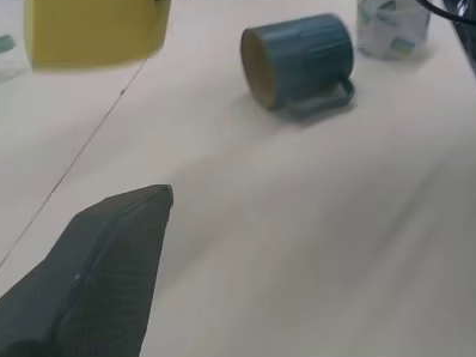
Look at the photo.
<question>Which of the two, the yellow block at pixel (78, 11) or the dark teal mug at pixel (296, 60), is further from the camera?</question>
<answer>The dark teal mug is further away.</answer>
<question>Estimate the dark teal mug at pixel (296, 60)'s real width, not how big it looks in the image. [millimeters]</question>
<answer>It's about 110mm across.</answer>
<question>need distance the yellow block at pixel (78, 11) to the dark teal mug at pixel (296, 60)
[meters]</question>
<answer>Around 0.221m.</answer>
